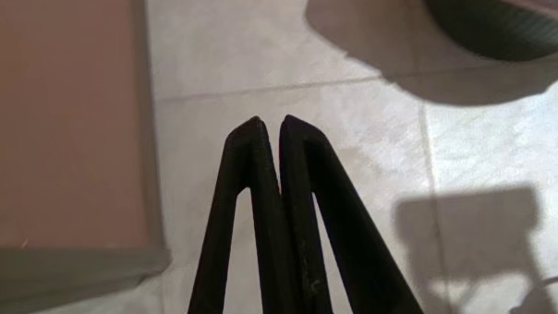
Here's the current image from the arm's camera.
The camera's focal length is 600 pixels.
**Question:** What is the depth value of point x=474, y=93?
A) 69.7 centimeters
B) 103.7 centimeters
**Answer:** A

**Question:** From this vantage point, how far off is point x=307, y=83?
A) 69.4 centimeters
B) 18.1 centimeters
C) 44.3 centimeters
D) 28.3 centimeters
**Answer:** A

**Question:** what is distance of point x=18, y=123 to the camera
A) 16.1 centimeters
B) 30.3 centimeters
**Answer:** B

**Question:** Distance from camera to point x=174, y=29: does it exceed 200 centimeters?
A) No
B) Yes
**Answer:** A

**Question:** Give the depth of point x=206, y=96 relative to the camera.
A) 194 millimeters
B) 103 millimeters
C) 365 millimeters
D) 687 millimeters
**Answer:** D

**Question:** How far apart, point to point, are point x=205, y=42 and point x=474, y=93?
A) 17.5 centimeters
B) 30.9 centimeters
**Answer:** B

